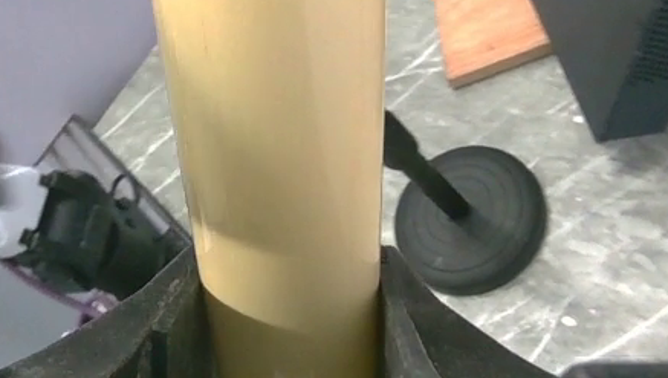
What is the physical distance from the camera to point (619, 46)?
362 millimetres

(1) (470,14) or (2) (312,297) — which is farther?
(1) (470,14)

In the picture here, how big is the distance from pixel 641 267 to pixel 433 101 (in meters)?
0.207

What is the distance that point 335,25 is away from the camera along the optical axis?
0.085 m

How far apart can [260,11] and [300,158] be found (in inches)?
0.85

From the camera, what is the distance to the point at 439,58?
1.813 ft

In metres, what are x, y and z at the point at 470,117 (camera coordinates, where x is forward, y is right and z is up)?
(0.513, 0.105, 0.056)

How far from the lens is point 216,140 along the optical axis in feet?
0.303

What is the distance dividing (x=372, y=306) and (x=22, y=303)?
70.0cm

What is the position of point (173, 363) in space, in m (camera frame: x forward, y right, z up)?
(0.092, -0.022, -0.024)

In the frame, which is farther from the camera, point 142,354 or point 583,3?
point 583,3

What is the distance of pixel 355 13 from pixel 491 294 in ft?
1.269

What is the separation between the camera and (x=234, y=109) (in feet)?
0.290

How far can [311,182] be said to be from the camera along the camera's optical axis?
9.5 centimetres

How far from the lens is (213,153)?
94 millimetres

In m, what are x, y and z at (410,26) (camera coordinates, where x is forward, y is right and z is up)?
(0.585, 0.067, 0.144)

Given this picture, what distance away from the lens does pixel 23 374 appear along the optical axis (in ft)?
0.243

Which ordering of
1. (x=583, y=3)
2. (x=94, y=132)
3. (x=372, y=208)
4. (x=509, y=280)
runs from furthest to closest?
(x=94, y=132)
(x=509, y=280)
(x=583, y=3)
(x=372, y=208)

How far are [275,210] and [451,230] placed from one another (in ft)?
1.247

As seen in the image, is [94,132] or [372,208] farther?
[94,132]

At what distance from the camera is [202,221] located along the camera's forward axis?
0.103 metres

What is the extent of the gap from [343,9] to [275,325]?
52 mm

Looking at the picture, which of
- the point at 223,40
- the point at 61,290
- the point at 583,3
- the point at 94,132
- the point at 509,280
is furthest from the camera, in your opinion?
the point at 94,132
